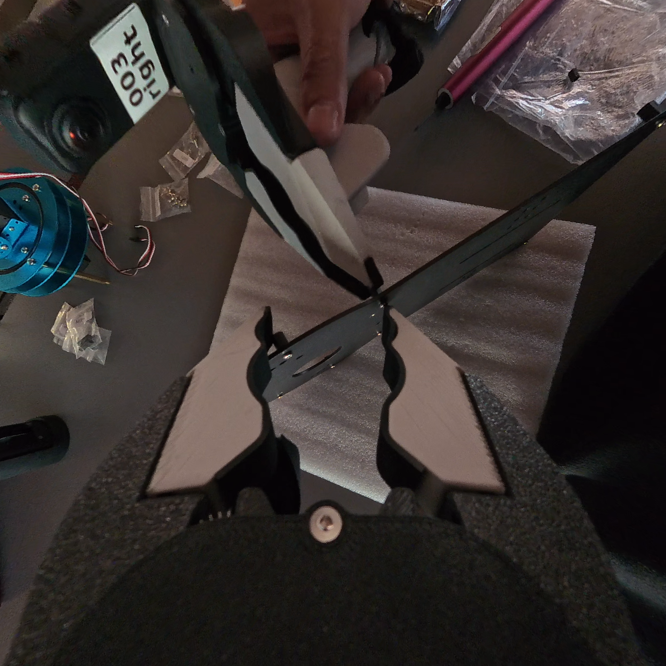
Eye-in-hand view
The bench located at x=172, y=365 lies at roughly 31.3 cm from the camera.
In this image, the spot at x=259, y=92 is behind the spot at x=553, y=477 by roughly 4.8 cm.
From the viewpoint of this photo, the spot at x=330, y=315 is 28.1 cm away.
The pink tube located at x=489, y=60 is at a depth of 26.3 cm.
